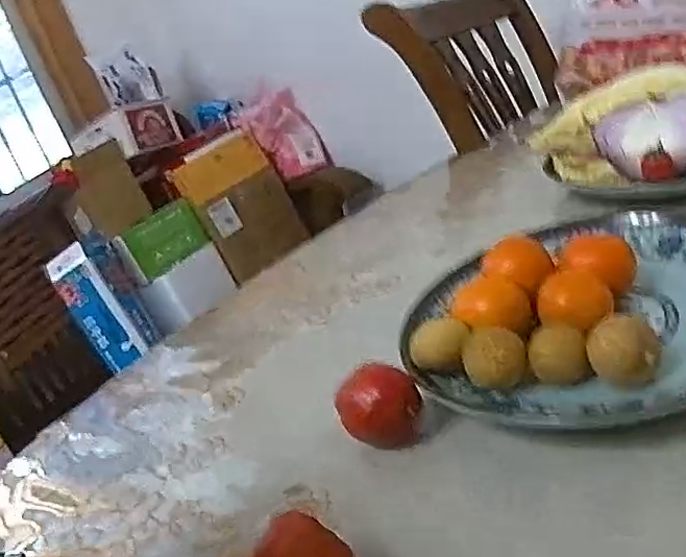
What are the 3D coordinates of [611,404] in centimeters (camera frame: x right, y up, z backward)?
(9.3, -4.0, -20.7)

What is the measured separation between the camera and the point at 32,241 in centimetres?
191.4

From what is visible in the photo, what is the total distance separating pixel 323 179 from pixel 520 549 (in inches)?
68.80

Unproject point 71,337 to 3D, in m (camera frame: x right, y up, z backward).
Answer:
(-0.859, -0.147, -1.912)

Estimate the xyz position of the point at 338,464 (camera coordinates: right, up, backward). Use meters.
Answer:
(-0.002, -0.074, -0.248)

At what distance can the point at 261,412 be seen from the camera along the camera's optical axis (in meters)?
0.312

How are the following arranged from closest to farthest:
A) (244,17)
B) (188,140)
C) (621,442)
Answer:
1. (621,442)
2. (244,17)
3. (188,140)

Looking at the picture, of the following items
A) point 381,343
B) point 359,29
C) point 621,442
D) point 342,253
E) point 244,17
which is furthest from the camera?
point 244,17

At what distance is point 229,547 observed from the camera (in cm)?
22.6

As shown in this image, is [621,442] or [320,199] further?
[320,199]

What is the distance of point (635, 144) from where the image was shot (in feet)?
1.196

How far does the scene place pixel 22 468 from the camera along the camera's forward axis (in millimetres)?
381

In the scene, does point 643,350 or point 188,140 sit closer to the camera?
point 643,350

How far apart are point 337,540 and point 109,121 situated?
1863 mm

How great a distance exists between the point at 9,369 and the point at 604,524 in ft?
6.435

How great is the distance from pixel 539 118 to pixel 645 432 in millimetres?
570

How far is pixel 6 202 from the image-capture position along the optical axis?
199.2cm

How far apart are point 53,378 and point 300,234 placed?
88.2 centimetres

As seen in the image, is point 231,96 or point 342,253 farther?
point 231,96

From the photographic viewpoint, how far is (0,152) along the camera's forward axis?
6.884ft

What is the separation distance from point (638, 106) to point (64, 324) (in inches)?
74.21

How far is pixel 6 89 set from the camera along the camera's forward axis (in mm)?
2112

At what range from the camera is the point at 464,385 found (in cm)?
24.4
